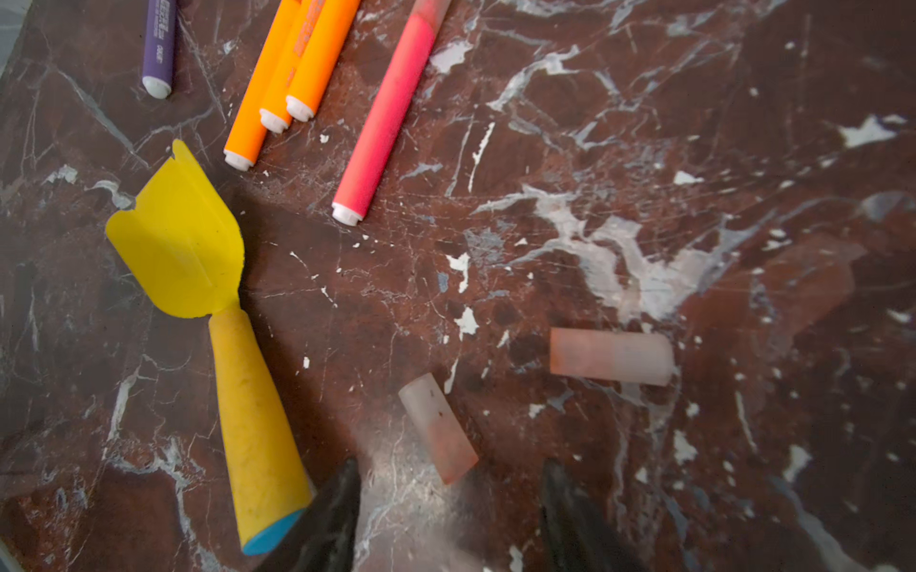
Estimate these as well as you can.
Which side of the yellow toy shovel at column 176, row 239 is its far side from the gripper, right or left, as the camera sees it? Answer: left
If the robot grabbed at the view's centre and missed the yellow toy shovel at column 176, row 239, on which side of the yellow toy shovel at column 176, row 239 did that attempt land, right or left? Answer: right
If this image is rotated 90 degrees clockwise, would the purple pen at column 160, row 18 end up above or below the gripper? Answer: above
